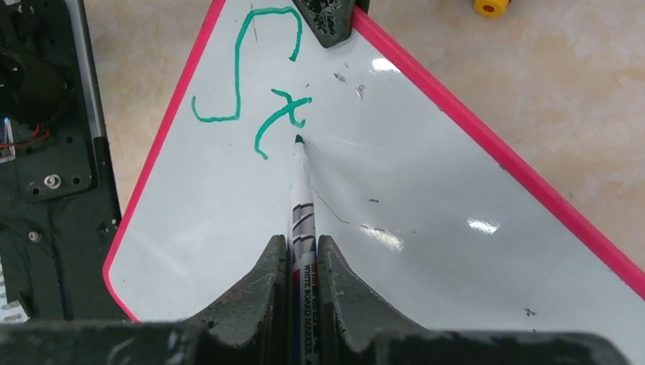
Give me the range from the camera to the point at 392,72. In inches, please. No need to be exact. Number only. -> 6
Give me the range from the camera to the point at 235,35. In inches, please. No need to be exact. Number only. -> 7
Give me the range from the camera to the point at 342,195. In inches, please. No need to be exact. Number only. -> 7
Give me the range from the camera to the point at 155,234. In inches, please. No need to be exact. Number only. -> 10
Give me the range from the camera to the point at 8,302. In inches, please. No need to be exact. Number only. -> 14
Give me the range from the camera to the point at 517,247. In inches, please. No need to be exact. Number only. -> 6
